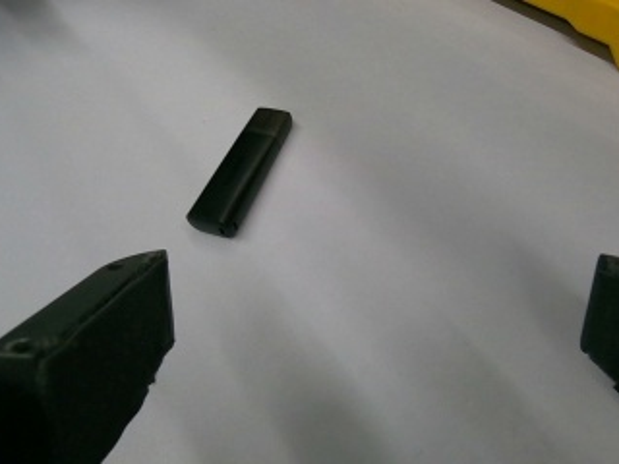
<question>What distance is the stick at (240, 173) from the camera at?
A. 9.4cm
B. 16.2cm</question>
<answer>B. 16.2cm</answer>
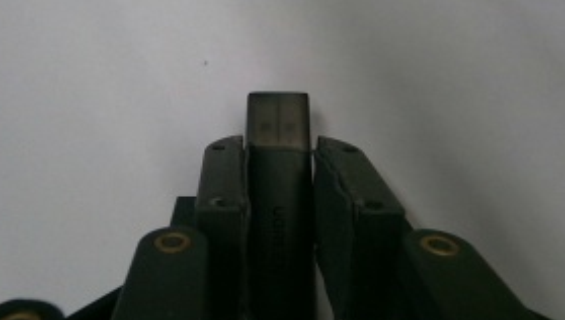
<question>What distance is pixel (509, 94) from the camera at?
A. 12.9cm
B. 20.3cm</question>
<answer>A. 12.9cm</answer>
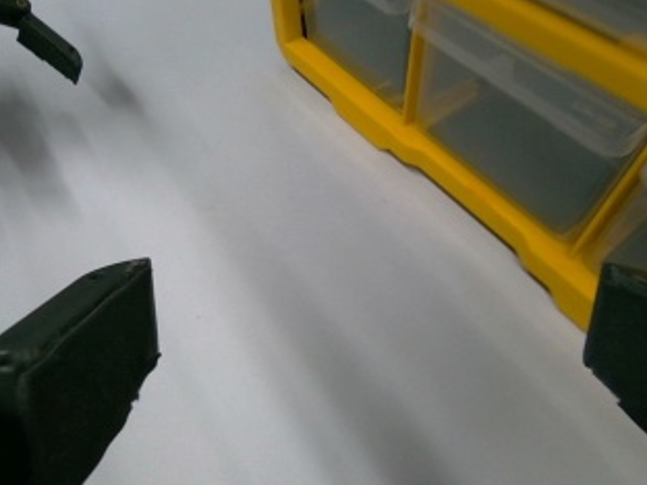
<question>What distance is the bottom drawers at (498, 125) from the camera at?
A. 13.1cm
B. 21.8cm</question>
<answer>B. 21.8cm</answer>
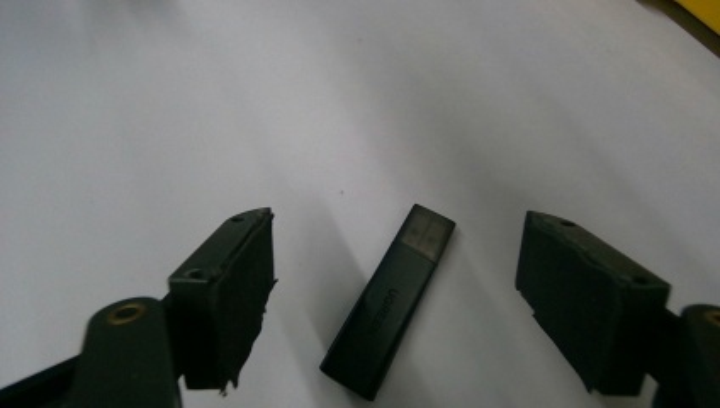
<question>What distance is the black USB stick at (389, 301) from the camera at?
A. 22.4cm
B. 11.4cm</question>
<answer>B. 11.4cm</answer>
